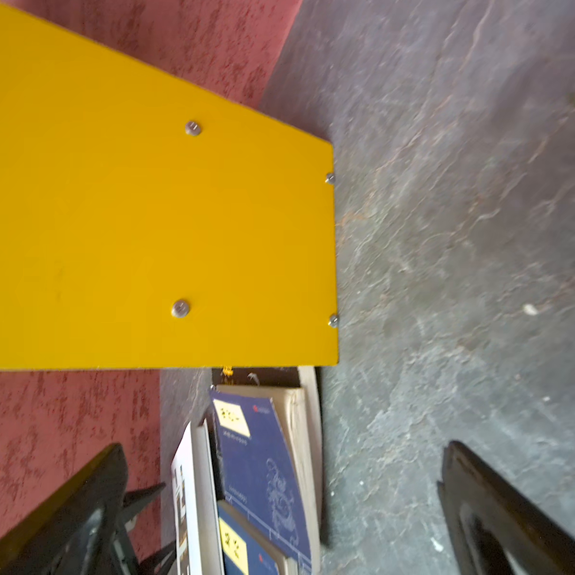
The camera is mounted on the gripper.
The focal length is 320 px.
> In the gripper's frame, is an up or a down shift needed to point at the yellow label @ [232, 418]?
Move down.
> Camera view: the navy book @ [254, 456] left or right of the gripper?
Left, as far as I can tell.
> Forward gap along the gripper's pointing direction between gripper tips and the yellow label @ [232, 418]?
About 19.5 cm.
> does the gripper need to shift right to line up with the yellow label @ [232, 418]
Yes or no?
No.
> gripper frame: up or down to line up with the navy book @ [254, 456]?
It's down in the gripper's frame.
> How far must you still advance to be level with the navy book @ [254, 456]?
Approx. 15.3 cm.
